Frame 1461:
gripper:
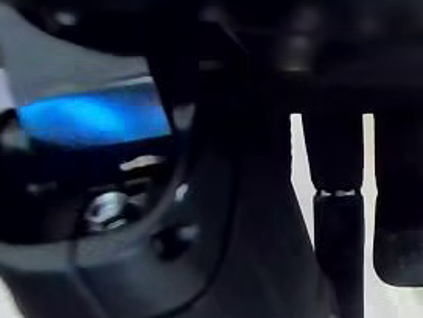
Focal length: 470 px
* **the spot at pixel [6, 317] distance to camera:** 0.465 m.
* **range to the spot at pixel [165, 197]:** 0.051 m.
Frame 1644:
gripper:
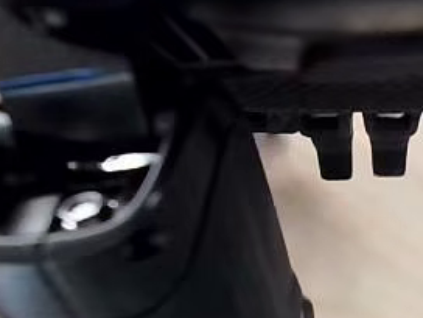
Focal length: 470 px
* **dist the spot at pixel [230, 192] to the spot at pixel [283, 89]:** 0.018 m.
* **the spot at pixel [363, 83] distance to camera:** 0.066 m.
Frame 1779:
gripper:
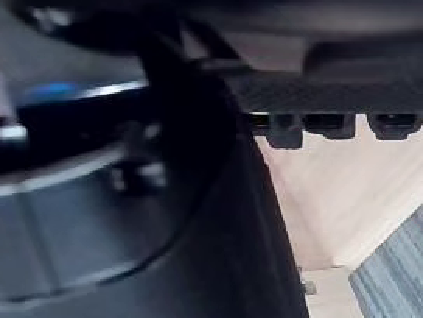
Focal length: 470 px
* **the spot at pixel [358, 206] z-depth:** 0.761 m.
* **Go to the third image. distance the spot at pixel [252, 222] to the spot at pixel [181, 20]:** 0.025 m.
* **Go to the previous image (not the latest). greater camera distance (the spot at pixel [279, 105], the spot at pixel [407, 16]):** The spot at pixel [279, 105].
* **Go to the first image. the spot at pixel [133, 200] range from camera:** 0.052 m.
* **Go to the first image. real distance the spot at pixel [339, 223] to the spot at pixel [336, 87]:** 0.070 m.
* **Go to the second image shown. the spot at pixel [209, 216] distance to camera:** 0.057 m.
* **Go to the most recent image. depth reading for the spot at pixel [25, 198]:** 0.052 m.
